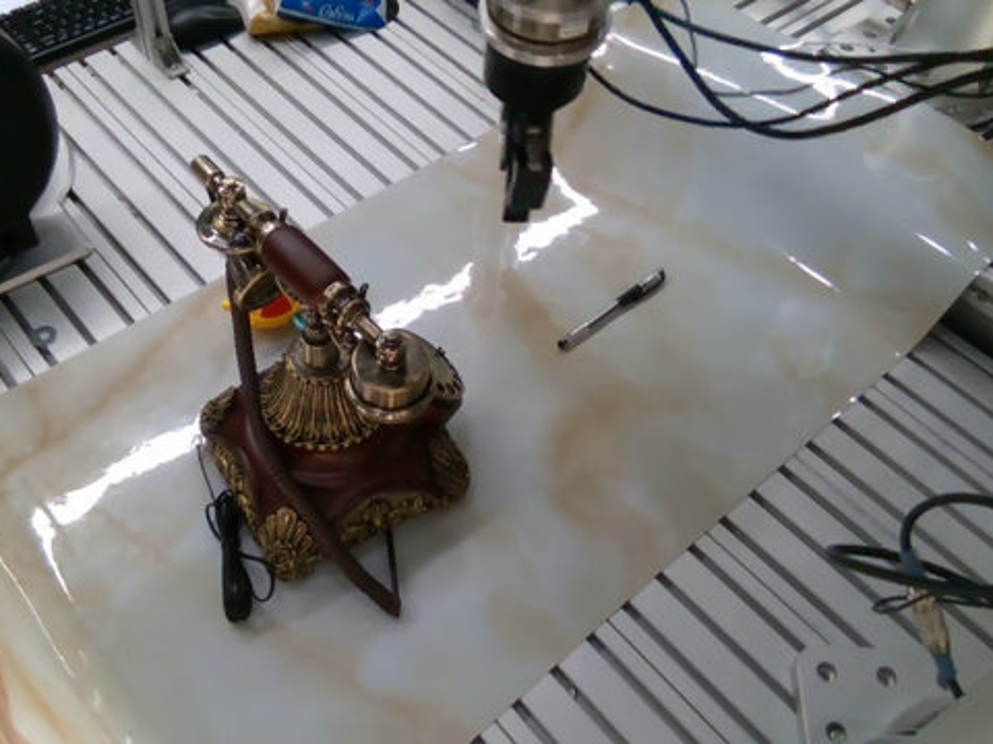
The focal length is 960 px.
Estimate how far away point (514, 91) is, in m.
0.659
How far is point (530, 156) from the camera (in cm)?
67.2
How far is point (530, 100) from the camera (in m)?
0.660
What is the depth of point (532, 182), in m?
0.691
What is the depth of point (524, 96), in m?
0.658
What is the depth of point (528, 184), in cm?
69.2
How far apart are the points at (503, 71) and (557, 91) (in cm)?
4.0
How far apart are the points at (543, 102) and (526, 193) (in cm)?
7.7
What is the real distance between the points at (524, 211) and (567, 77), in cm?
12.8
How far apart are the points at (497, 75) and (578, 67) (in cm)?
5.5
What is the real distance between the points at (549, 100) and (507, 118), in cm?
4.5
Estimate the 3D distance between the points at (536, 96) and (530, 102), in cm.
0.7
